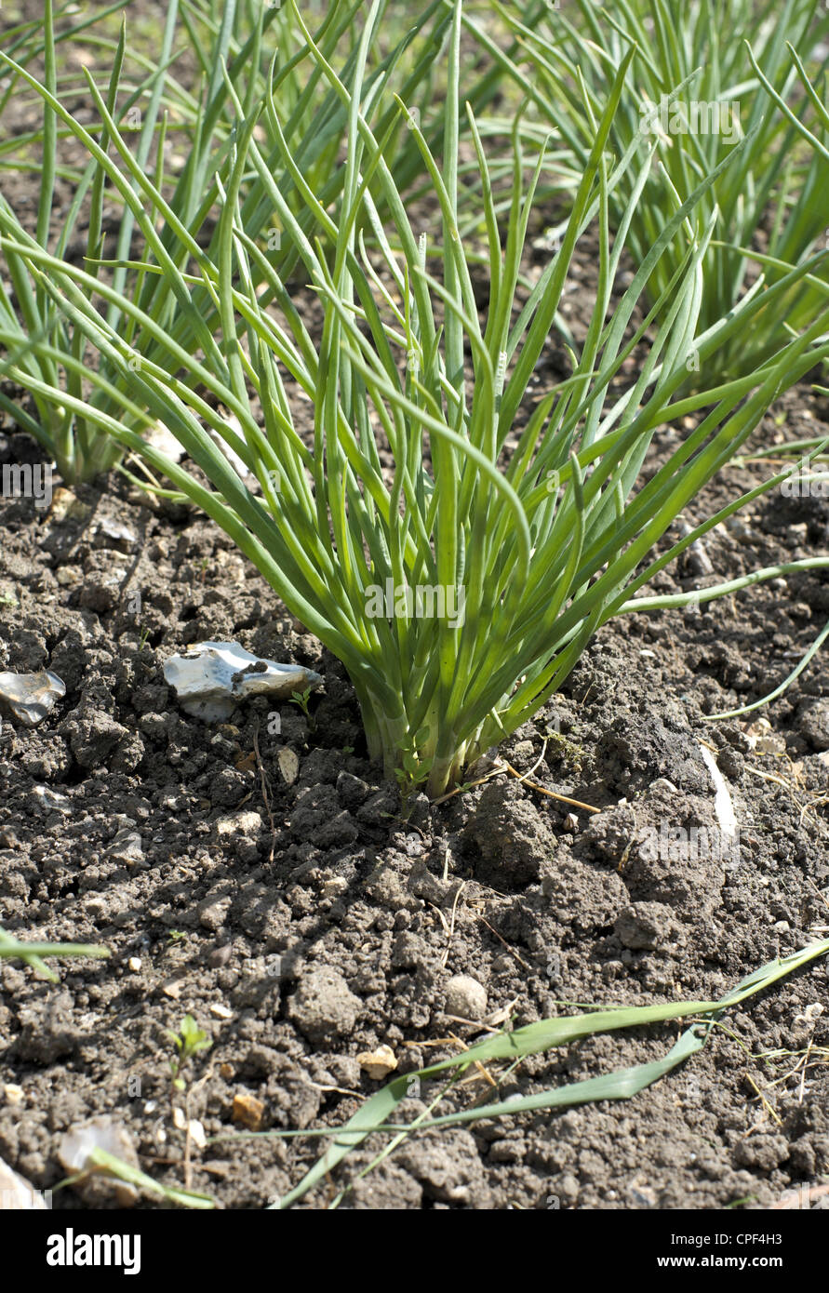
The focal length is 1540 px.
is the tiny green sprout at (186, 1047) thinner than 4 centimeters across
yep
Find the depth of the tiny green sprout at (186, 1047). Roughly is fine. Reply in plain English.
The z-distance from the camera to the tiny green sprout at (186, 1047) is 56 centimeters.
